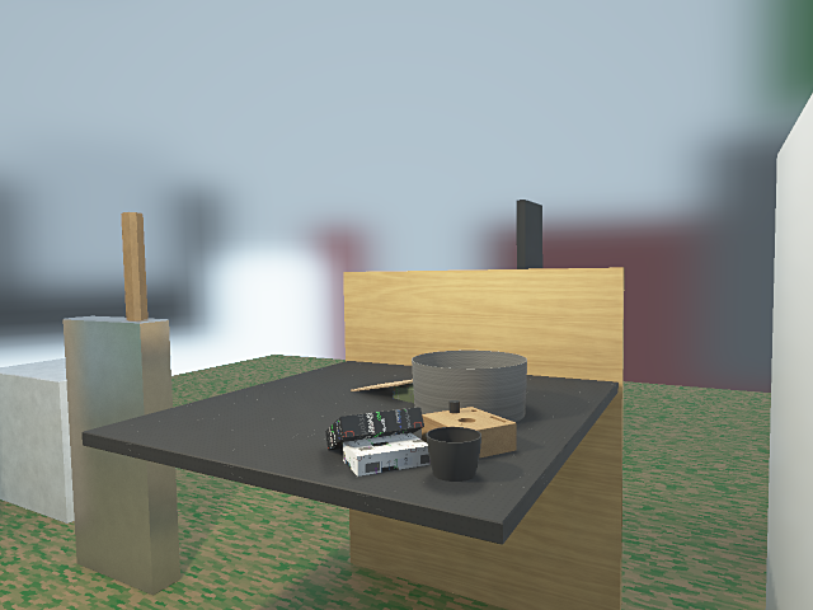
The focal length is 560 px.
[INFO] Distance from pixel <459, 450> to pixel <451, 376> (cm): 30.4
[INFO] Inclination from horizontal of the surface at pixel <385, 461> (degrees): 90
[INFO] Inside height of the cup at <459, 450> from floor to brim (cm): 6.0
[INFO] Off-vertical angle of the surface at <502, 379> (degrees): 3
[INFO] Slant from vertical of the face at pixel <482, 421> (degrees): 90
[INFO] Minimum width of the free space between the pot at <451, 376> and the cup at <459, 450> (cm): 21.2
